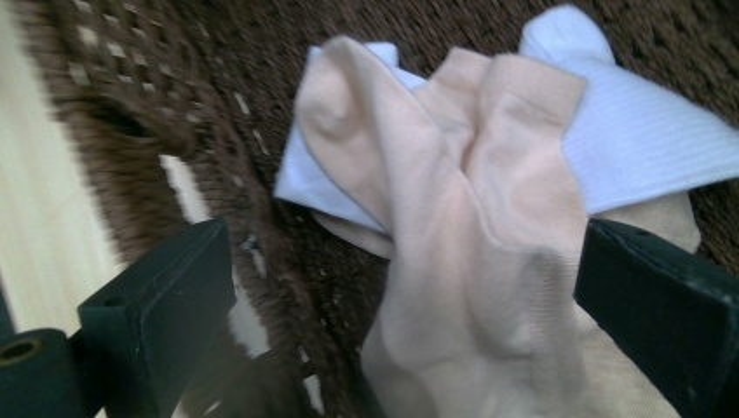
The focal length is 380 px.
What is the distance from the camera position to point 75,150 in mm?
95

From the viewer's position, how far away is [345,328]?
18.7 centimetres

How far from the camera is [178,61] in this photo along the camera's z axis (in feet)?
0.519

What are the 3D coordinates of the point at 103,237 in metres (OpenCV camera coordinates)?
(-0.154, 0.017, 0.218)

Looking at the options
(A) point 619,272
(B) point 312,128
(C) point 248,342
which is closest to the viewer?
(A) point 619,272

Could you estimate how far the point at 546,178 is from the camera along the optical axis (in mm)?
150

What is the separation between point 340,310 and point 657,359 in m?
0.139

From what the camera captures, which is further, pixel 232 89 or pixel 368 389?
pixel 232 89

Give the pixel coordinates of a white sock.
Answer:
(628, 138)

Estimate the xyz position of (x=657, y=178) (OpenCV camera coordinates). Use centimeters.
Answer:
(10.5, -1.1, 13.6)

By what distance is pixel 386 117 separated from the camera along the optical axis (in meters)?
0.151

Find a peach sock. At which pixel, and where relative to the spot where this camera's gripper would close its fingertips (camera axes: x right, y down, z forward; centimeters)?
[487, 216], offset (3.5, -0.3, 2.9)

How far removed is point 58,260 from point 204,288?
0.205 meters

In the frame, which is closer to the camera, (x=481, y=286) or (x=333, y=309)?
(x=481, y=286)

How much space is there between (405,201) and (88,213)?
19.5 cm

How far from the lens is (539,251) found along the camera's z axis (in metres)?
0.121

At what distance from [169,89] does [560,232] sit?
15.5 centimetres

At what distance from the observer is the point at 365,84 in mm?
157

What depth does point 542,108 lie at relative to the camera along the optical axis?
0.509ft
